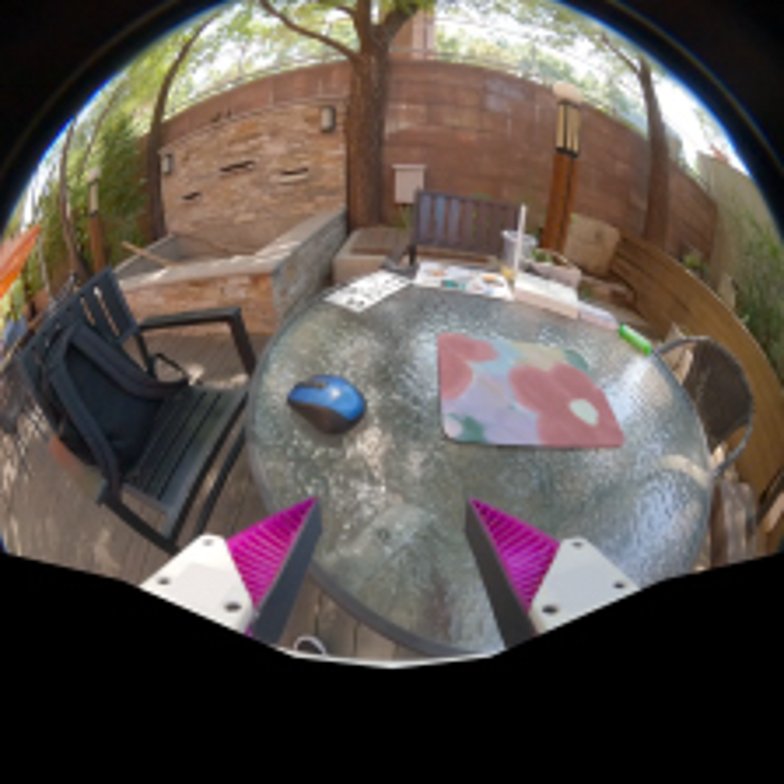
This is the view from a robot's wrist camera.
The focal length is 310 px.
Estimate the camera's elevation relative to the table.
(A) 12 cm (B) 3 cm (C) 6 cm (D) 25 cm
(D)
